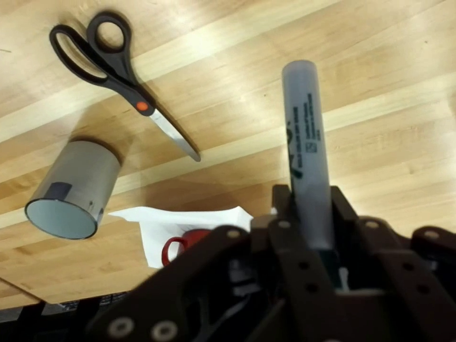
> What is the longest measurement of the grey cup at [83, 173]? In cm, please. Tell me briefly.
That's around 11.3 centimetres.
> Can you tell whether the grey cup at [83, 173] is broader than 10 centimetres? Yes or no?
No
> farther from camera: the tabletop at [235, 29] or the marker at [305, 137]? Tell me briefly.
The farther one is the tabletop.
